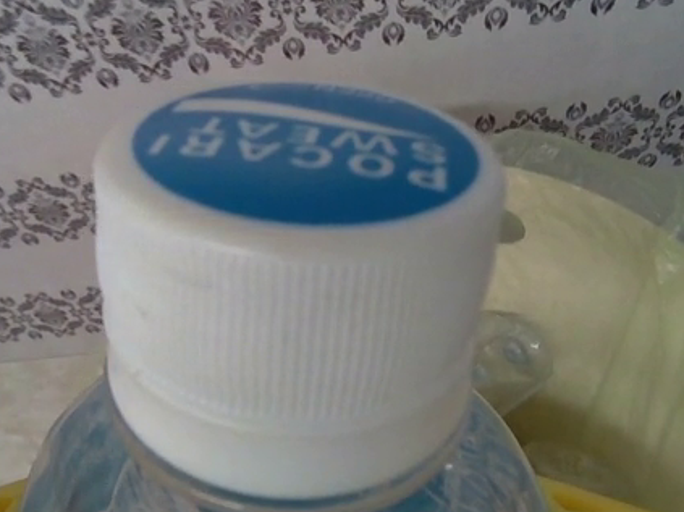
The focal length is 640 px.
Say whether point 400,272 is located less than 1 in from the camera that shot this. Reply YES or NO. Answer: NO
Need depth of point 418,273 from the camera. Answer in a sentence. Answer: Along the camera's viewing axis, point 418,273 is 62 mm out.
